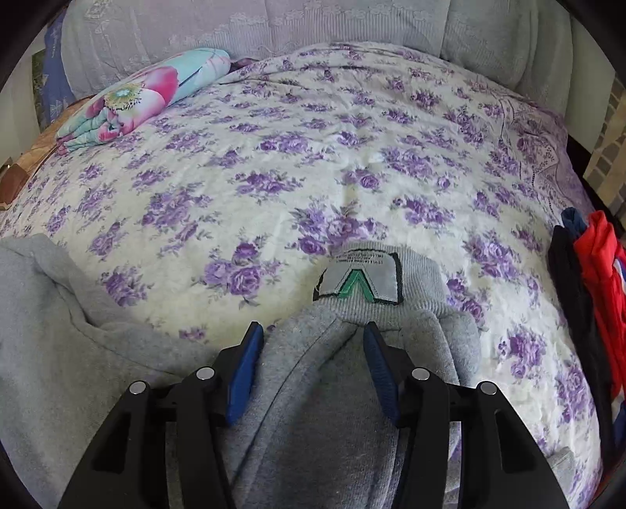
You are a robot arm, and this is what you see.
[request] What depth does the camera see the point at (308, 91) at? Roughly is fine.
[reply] 40 cm.
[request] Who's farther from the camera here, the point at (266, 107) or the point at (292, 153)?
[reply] The point at (266, 107).
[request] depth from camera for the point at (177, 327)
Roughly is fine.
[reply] 13 cm.
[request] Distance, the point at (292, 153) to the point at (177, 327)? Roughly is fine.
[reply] 22 cm.
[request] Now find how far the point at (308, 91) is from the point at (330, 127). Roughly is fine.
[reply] 18 cm.
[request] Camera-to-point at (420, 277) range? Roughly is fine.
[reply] 13 cm.
